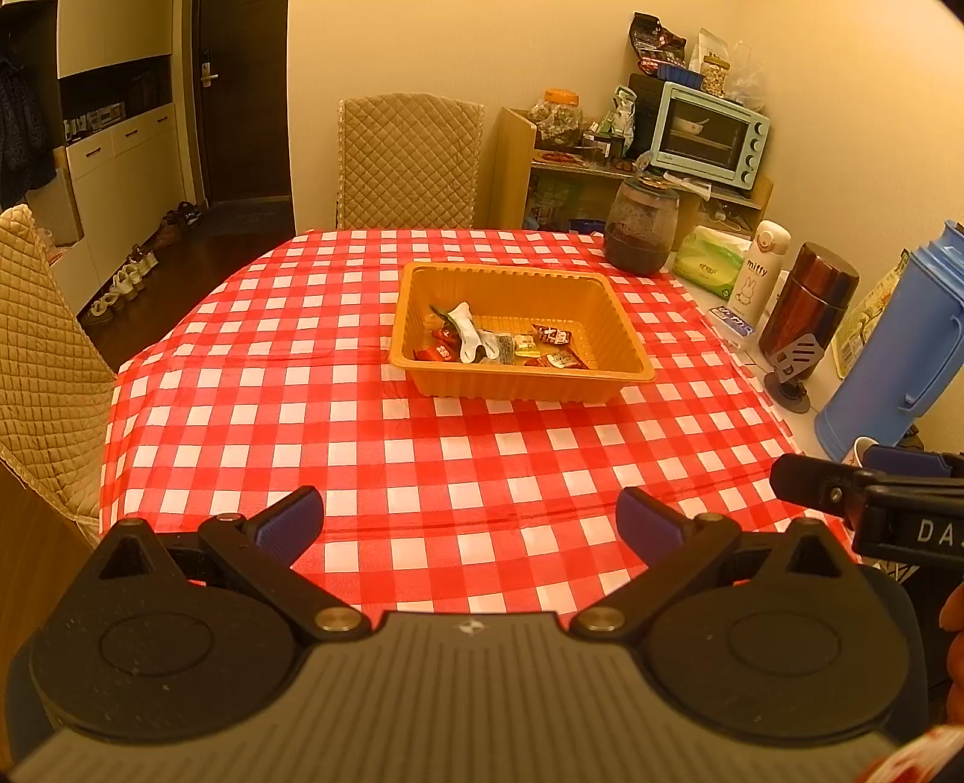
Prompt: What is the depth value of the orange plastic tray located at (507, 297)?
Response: That's 0.589 m.

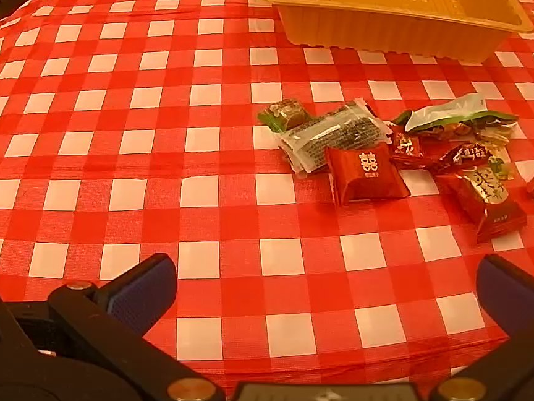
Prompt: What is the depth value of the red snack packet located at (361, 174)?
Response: That's 0.319 m.

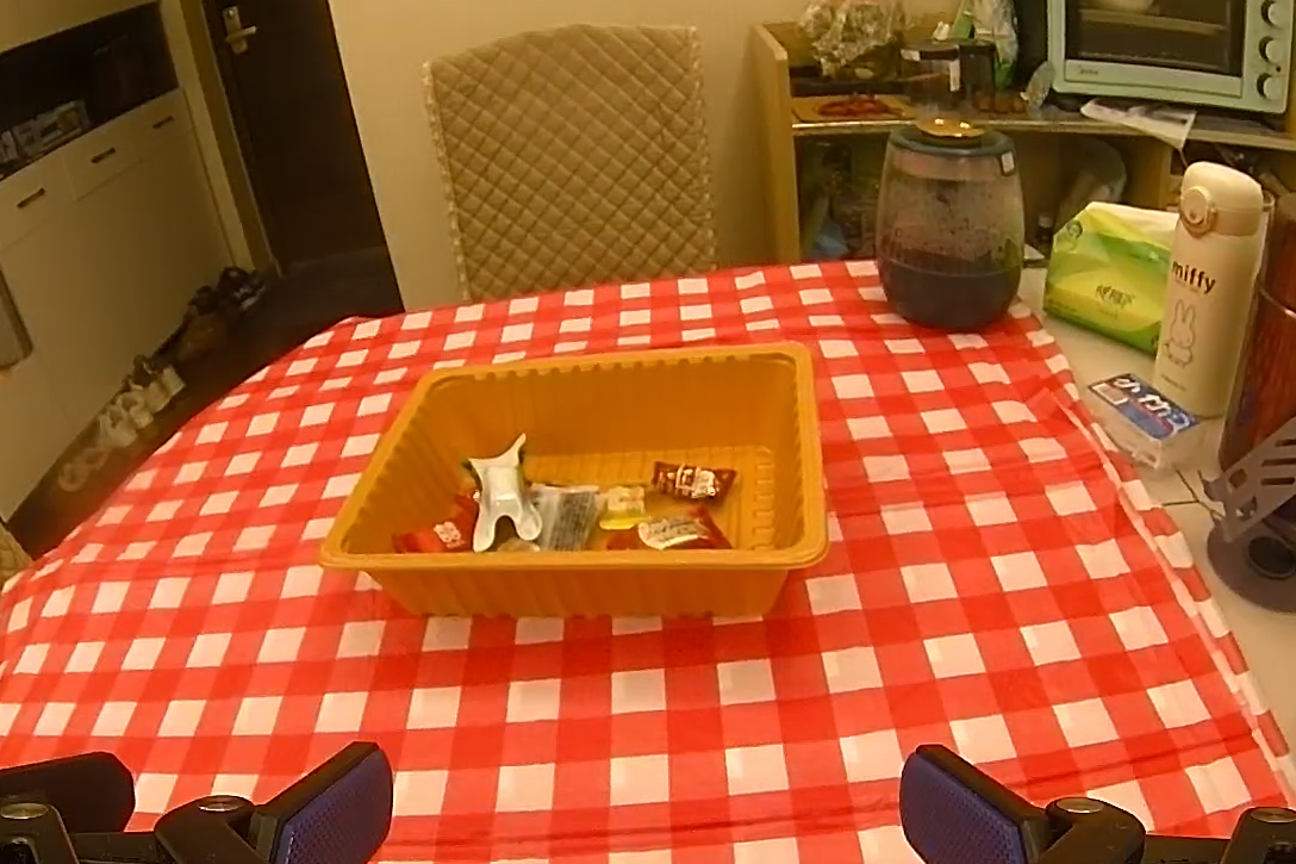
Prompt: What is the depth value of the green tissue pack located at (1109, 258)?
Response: That's 0.654 m.

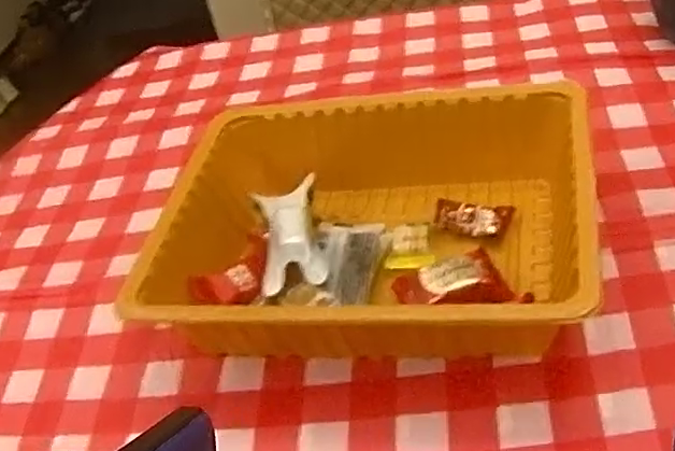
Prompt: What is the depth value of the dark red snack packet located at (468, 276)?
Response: That's 0.467 m.

